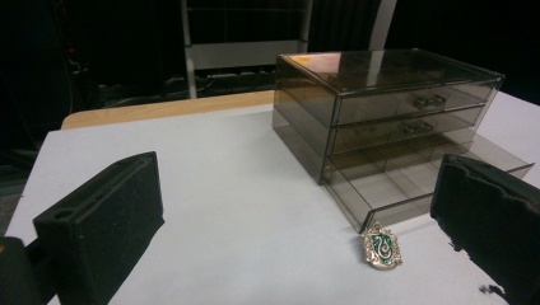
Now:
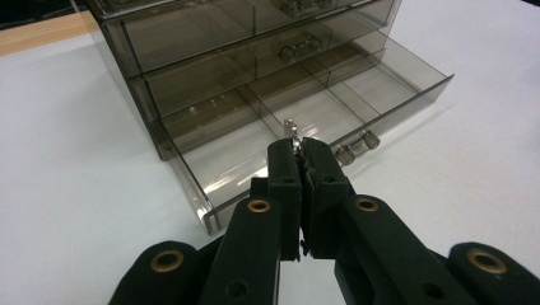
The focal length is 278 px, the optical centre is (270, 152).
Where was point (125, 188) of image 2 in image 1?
[296, 196]
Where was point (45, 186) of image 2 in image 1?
[246, 185]
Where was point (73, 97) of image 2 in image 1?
[252, 140]
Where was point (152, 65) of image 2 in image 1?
[341, 122]
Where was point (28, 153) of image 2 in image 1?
[232, 166]
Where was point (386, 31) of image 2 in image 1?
[474, 129]
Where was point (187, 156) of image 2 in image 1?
[334, 186]
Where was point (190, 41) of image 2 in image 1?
[364, 113]
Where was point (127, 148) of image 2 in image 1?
[293, 174]
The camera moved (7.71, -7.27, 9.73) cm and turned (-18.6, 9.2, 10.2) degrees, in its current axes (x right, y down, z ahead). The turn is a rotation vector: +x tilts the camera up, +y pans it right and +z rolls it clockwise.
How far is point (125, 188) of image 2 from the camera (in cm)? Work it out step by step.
Same point in image 1: (296, 196)
Lens distortion: small
With the camera's turn undone = (296, 196) rotated by (18.6, -9.2, -10.2) degrees = (250, 104)
Parallax in x = 250 - 125 = 125 px
Pixels from centre = 250 - 270 = -20 px
Depth = (focal length * move right - pixels from centre * move ahead) / parallax = (278 * 7.71 - (-20) * 9.73) / 125 = (2143.38 - (-194.6)) / 125 = 2337.98 / 125 = 18.7 cm
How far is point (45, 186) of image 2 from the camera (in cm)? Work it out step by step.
Same point in image 1: (246, 185)
Lens distortion: small
With the camera's turn undone = (246, 185) rotated by (18.6, -9.2, -10.2) degrees = (198, 102)
Parallax in x = 198 - 45 = 153 px
Pixels from centre = 198 - 270 = -72 px
Depth = (focal length * move right - pixels from centre * move ahead) / parallax = (278 * 7.71 - (-72) * 9.73) / 153 = (2143.38 - (-700.56)) / 153 = 2843.94 / 153 = 18.6 cm
